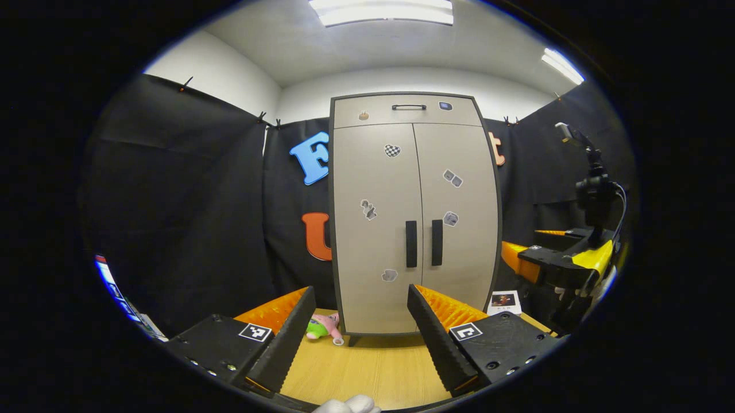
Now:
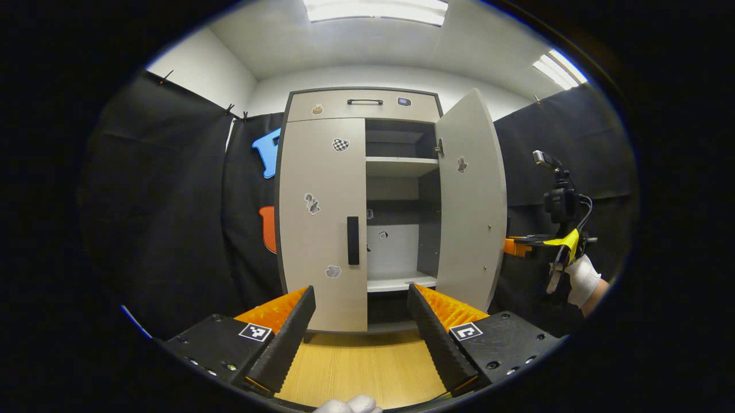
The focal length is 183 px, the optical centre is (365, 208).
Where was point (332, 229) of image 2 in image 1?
[390, 234]
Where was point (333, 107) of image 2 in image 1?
[379, 113]
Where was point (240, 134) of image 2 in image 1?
[275, 141]
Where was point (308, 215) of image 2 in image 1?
[365, 221]
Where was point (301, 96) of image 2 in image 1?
[343, 102]
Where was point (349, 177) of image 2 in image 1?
[404, 182]
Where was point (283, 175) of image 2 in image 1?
[337, 182]
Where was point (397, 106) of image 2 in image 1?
[440, 111]
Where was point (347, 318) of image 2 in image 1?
[394, 320]
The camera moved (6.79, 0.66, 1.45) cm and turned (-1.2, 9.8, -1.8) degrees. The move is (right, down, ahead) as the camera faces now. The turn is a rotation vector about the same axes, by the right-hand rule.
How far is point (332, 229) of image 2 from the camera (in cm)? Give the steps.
Same point in image 1: (390, 234)
Lens distortion: small
With the camera's turn undone = (390, 234) rotated by (1.2, -9.8, 1.8) degrees = (358, 230)
Disparity in x = 358 - 332 = 26 px
Pixels from centre = 358 - 365 = -7 px
Depth = (focal length * move right - pixels from centre * move ahead) / disparity = (183 * 6.79 - (-7) * 1.45) / 26 = (1242.57 - (-10.15)) / 26 = 1252.72 / 26 = 48.2 cm
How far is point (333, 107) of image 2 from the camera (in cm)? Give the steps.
Same point in image 1: (379, 113)
Lens distortion: too large to triangulate
Depth by eye: about 49.2 cm
